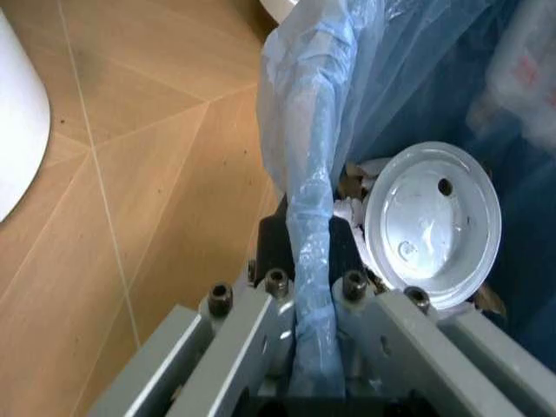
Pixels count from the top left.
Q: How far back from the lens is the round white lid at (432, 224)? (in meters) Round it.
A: The camera is 0.20 m from the round white lid at (432, 224).
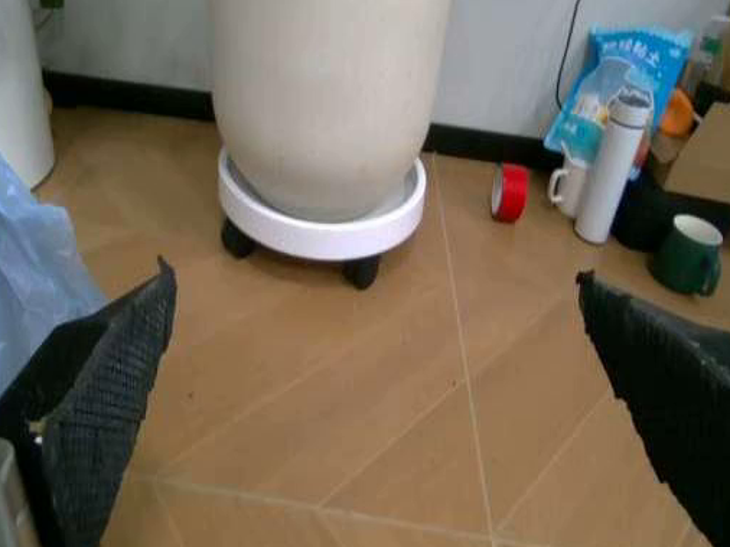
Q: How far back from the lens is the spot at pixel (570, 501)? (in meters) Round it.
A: The camera is 0.60 m from the spot at pixel (570, 501).
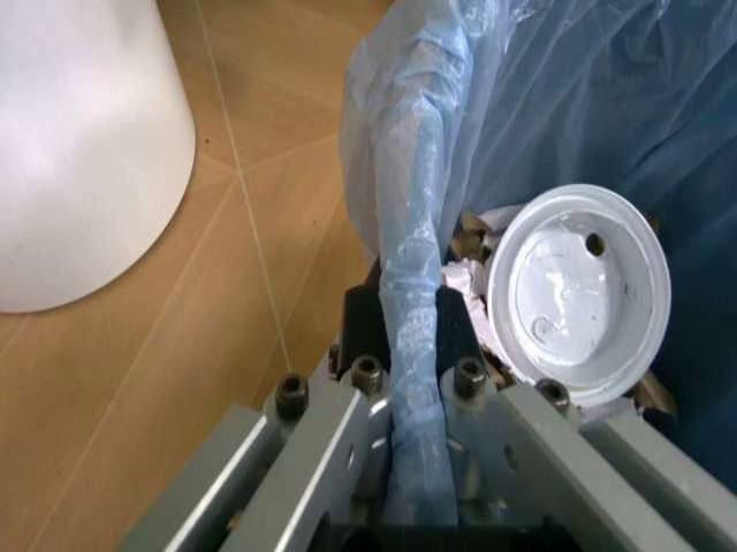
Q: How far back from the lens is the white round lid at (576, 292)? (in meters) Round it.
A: The camera is 0.20 m from the white round lid at (576, 292).
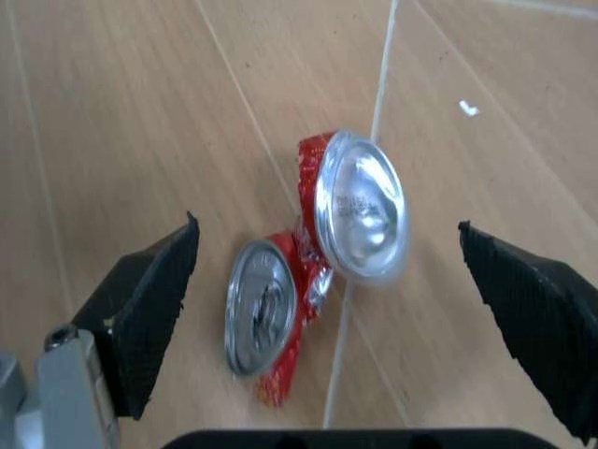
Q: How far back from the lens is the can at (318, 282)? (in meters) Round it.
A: The camera is 0.16 m from the can at (318, 282).
